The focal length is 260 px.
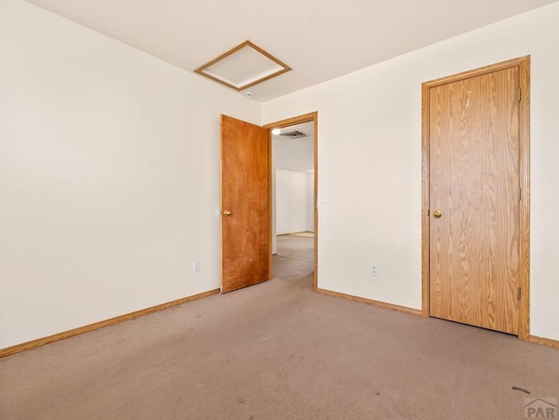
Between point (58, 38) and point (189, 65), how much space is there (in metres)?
1.08

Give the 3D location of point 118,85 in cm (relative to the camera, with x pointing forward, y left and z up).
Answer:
(237, 146, 113)

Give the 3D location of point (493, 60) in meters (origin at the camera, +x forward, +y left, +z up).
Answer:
(2.13, -1.75, 1.22)

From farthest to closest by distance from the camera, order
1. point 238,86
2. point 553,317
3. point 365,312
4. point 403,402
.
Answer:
1. point 238,86
2. point 365,312
3. point 553,317
4. point 403,402

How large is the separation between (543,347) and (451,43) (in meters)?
2.56

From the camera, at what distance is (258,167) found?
3.55 meters

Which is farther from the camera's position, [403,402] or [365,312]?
[365,312]

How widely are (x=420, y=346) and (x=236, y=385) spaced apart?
1363 millimetres

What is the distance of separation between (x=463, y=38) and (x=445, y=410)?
278 cm

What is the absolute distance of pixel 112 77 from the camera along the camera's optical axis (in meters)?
2.33

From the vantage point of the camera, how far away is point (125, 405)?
1365 mm

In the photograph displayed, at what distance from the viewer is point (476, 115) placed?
87.4 inches

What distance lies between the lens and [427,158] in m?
2.44

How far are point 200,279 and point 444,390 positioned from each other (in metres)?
2.41

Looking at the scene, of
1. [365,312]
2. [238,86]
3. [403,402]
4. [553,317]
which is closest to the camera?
[403,402]

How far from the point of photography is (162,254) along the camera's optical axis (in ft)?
8.75

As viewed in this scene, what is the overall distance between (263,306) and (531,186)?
2.50 metres

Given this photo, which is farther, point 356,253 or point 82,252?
point 356,253

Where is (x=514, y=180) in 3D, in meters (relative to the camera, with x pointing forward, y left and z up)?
(2.07, -1.86, 0.24)

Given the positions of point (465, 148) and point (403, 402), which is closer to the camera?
point (403, 402)

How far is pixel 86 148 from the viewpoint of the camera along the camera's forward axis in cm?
219

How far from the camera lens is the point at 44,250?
1983mm

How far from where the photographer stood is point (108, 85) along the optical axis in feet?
7.58
